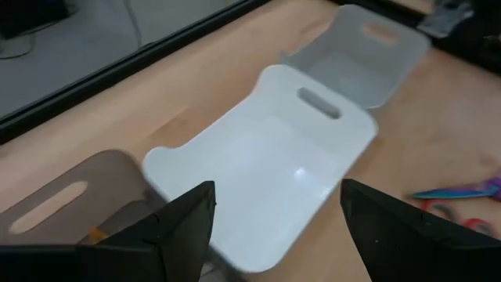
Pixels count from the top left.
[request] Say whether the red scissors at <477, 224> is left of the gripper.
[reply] no
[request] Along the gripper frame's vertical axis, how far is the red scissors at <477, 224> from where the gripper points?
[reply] You'd move 123 mm down.
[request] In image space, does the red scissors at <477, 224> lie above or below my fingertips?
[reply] The red scissors at <477, 224> appears below the fingertips in the photo.
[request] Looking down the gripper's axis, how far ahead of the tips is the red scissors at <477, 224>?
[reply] Looks like 134 mm.
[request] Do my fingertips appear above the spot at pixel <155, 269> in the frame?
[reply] Yes.
